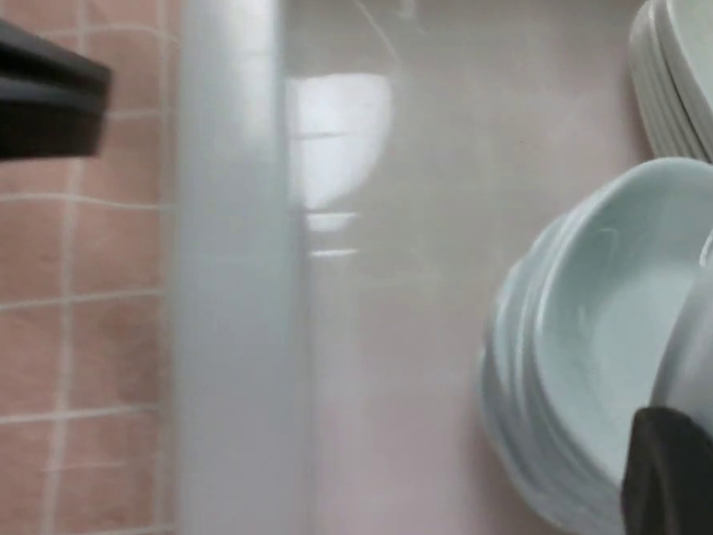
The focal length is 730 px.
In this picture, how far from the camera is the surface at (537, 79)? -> about 375 millimeters
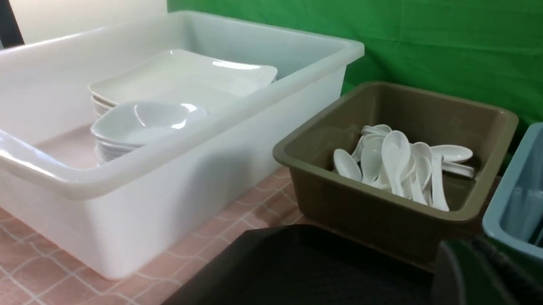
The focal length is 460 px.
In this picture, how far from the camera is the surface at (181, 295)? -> about 436 millimeters
